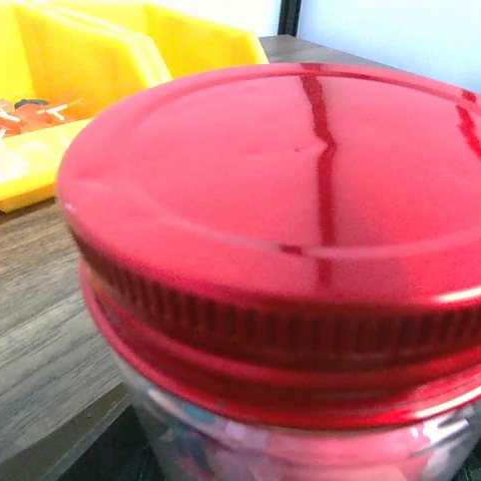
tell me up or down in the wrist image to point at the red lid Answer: up
